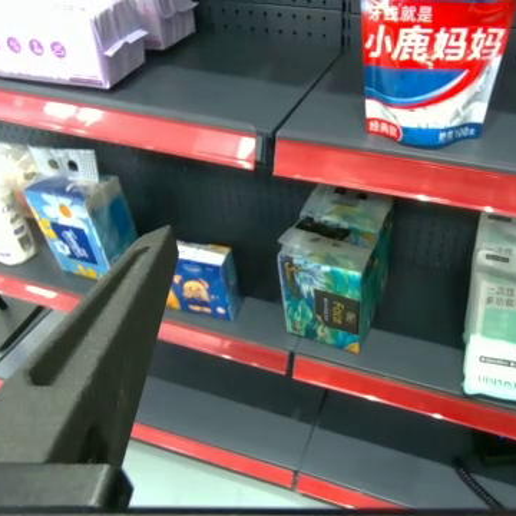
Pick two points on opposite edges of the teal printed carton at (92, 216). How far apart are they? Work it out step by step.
Actual size: about 14.4 cm
Endpoints: (48, 239), (124, 201)
Size in the image = sqrt((124 - 48)^2 + (239 - 201)^2) = 85 px
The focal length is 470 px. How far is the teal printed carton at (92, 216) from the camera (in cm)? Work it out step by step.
Depth = focal length * actual size / size in the image = 470 * 14.4 / 85 = 79.6 cm
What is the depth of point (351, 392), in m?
0.740
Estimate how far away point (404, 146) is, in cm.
49.4
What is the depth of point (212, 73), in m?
0.627
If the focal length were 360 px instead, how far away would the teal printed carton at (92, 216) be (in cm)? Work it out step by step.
Depth = focal length * actual size / size in the image = 360 * 14.4 / 85 = 61.0 cm
